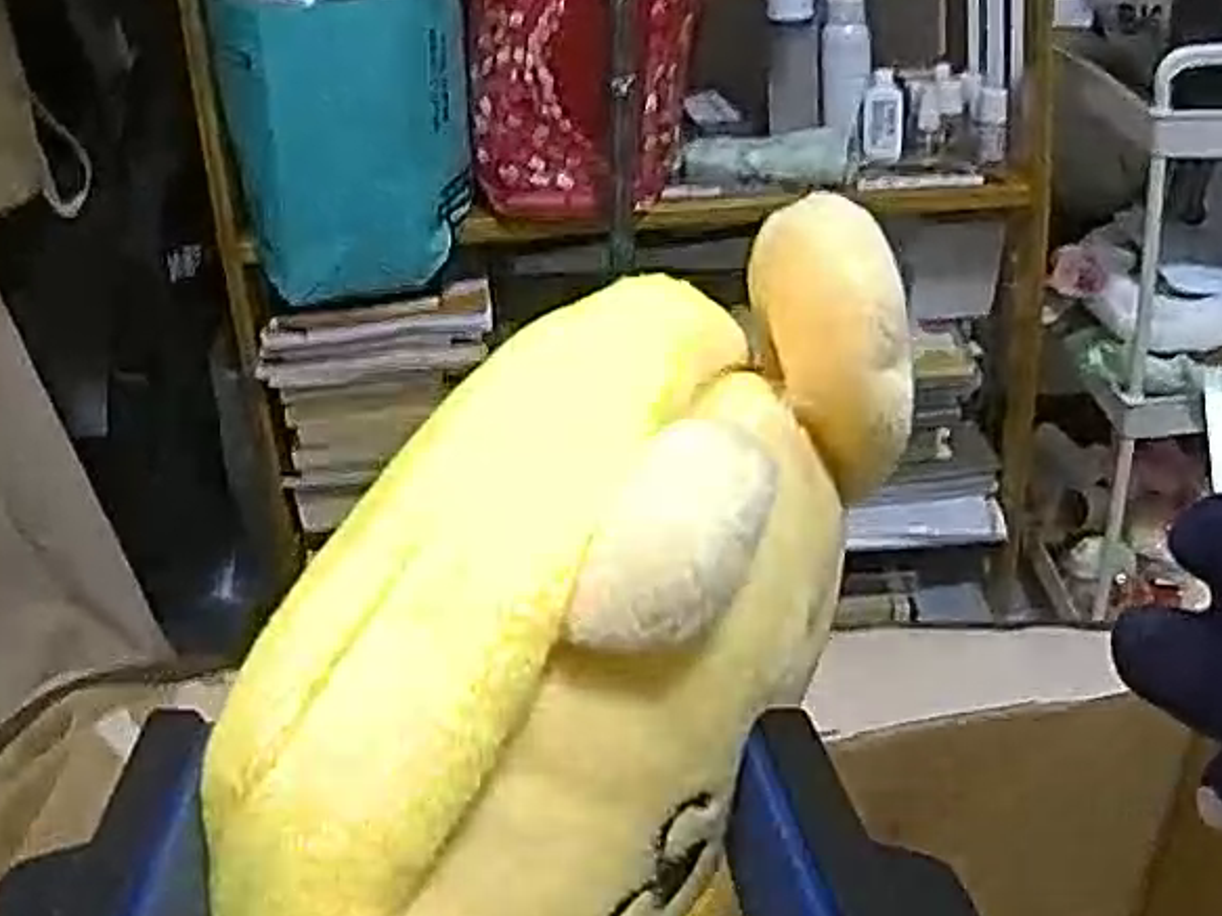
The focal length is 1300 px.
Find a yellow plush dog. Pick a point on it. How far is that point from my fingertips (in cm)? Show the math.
Where the fingertips would meet: pixel (476, 747), depth ≈ 13.1 cm
Yellow plush dog: pixel (478, 743), depth ≈ 10.1 cm
Ahead = object depth − fingertip depth = 10.1 − 13.1 = -3.0 cm
Right of the fingertips ≈ 0.0 cm
Down from the fingertips ≈ -0.8 cm
Distance = √(ahead² + right² + down²) = √((-3.0)² + 0.0² + (-0.8)²) = 3.1 cm
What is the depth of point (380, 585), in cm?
10.8
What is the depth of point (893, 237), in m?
1.104
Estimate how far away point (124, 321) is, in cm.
112.8
